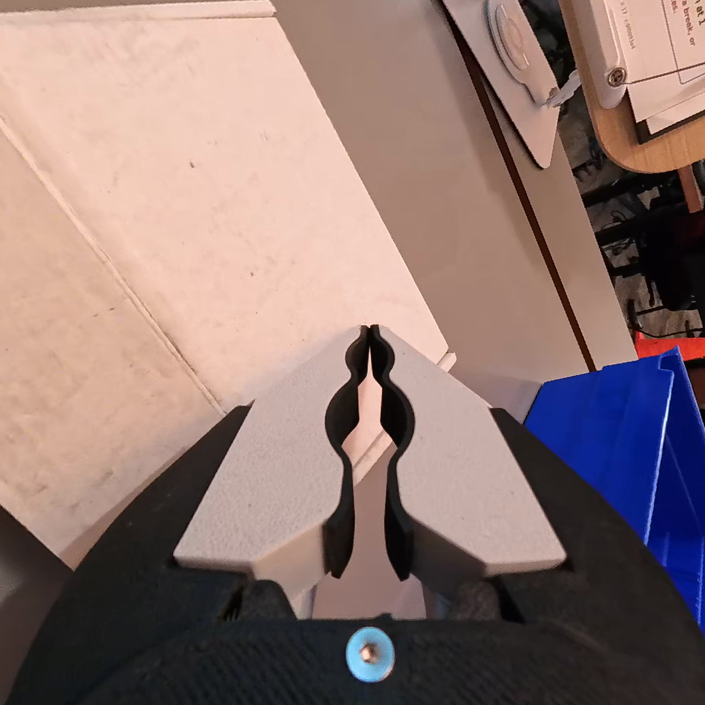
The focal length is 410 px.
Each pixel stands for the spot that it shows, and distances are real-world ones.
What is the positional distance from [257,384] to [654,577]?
0.332 feet

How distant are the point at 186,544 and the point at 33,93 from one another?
10.7 centimetres

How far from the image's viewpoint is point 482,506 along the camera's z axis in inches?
2.77

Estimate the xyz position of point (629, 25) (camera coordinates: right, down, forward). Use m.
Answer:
(0.193, -0.225, 0.287)

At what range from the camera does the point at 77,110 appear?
106mm

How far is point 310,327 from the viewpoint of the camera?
0.140 metres

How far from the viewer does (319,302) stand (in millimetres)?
144

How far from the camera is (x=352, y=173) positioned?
166 mm

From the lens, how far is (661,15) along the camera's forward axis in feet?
0.927

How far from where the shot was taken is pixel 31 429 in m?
0.096

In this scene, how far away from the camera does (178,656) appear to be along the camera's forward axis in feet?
0.160

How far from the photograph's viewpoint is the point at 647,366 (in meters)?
0.295

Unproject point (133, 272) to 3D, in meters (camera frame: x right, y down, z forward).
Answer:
(-0.055, -0.020, 0.108)

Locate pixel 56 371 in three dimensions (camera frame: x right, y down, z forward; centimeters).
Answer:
(-6.8, 0.5, 9.9)
